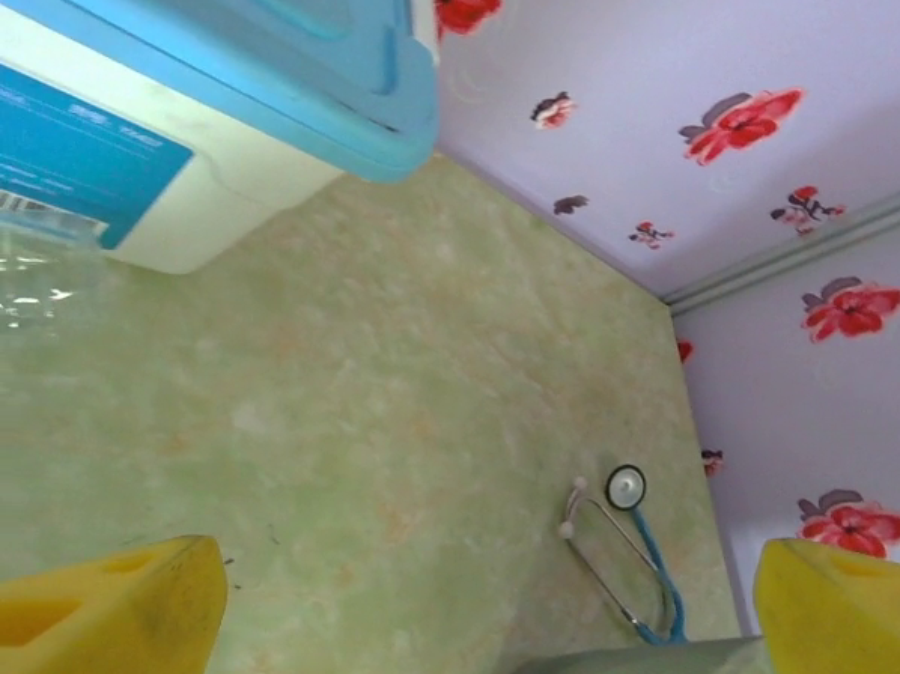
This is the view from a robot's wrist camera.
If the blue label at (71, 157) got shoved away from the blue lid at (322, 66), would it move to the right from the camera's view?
No
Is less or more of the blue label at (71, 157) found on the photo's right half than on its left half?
Less
